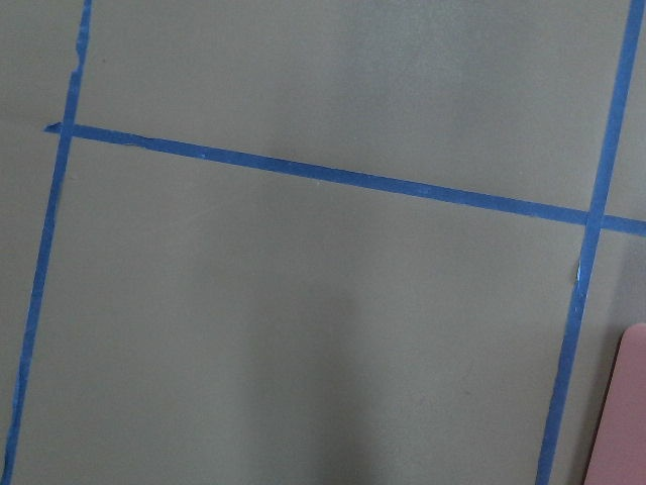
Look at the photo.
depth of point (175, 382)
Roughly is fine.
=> Approx. 0.36m.
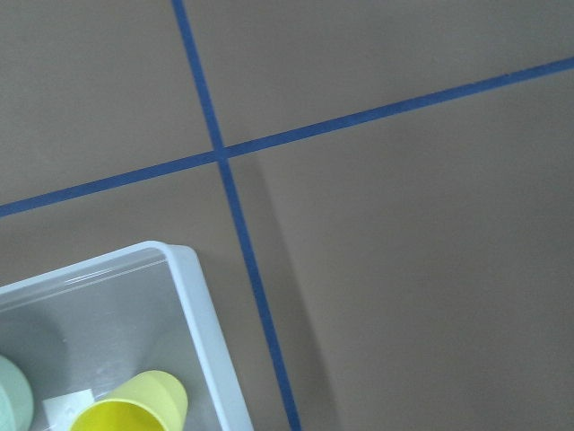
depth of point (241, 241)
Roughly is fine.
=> Approx. 0.37m.
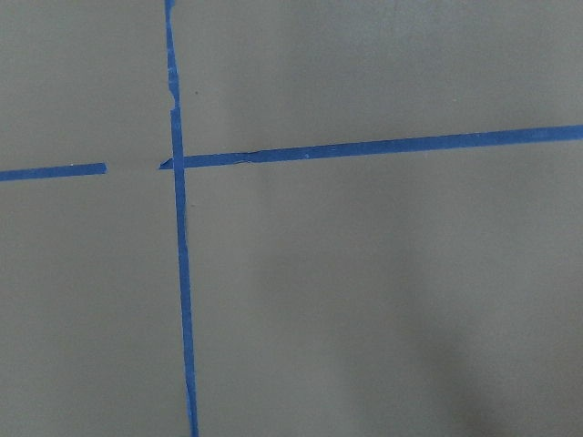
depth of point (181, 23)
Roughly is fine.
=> Approx. 0.35m.
